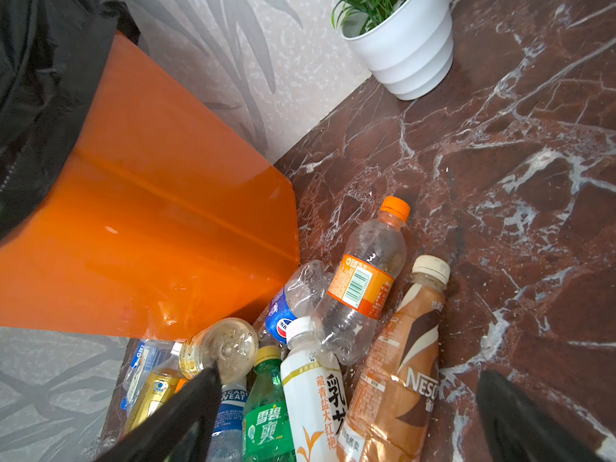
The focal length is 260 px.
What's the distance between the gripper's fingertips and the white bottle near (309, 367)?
0.163 meters
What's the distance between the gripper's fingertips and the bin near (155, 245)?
0.234 meters
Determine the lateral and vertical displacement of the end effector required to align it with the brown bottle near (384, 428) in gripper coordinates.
right by 0.028 meters, then down by 0.105 meters
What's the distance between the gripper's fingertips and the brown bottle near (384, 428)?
0.116 meters
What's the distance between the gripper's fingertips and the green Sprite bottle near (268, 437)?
0.198 meters
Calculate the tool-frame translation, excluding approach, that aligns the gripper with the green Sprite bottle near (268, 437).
left by 0.067 meters, then down by 0.172 meters
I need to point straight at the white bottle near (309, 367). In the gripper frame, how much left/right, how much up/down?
left by 0.030 meters, then down by 0.125 meters
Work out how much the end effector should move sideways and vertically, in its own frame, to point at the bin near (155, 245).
left by 0.174 meters, then down by 0.032 meters
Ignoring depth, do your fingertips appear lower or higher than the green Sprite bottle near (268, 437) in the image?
higher
